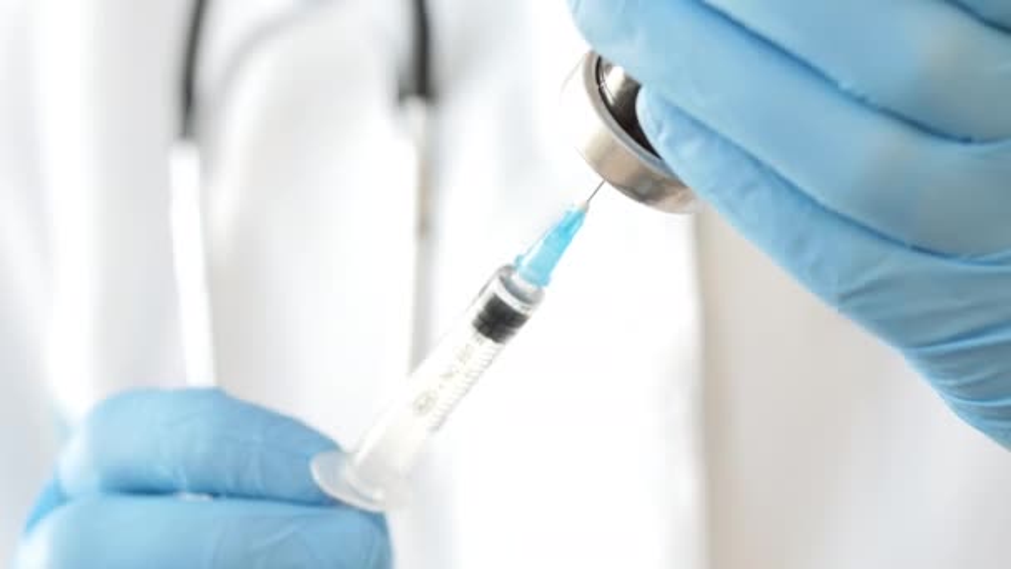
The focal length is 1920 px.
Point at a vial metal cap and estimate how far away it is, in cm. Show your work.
Pixel: (619, 137)
Edges: (577, 67), (667, 212)
Size in the image = sqrt((667 - 577)^2 + (212 - 67)^2) = 171 px
Real size: about 2.5 cm
Depth = focal length * real size / size in the image = 1920 * 2.5 / 171 = 28.1 cm
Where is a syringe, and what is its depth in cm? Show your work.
Pixel: (446, 376)
Edges: (343, 499), (599, 187)
Size in the image = sqrt((599 - 343)^2 + (499 - 187)^2) = 404 px
Real size: about 6.6 cm
Depth = focal length * real size / size in the image = 1920 * 6.6 / 404 = 31.4 cm
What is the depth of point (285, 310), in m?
0.347
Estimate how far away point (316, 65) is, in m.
0.349
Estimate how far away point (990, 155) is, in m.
0.273
